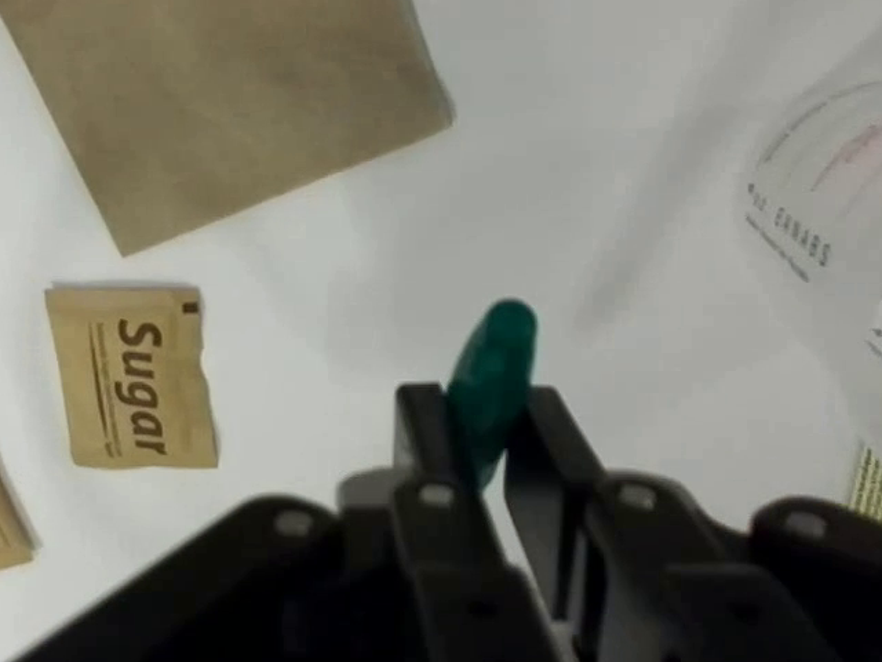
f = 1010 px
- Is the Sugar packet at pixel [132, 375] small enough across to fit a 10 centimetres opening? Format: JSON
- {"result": true}
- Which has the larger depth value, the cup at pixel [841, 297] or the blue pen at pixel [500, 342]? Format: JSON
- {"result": "cup"}
